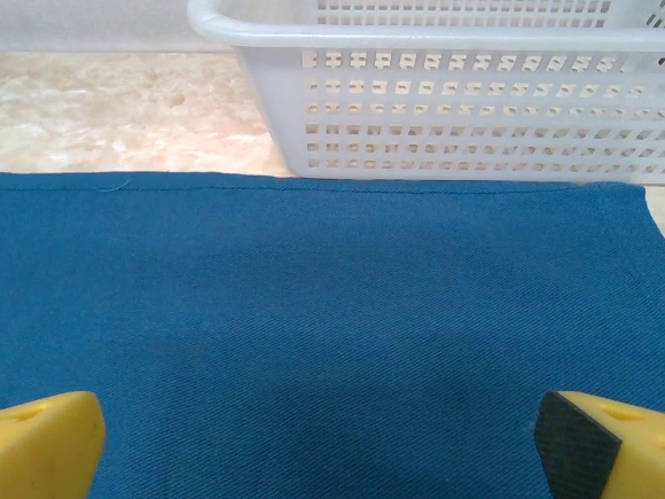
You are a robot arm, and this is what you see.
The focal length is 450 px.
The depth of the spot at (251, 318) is 0.21 meters.
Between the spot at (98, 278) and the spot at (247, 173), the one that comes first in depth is the spot at (98, 278).
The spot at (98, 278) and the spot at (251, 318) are 0.08 meters apart.
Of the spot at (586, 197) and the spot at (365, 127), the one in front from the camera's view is the spot at (365, 127).
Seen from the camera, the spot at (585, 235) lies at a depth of 0.24 meters.
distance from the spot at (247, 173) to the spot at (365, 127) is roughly 0.09 meters
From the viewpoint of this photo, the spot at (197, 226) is 0.25 meters away.
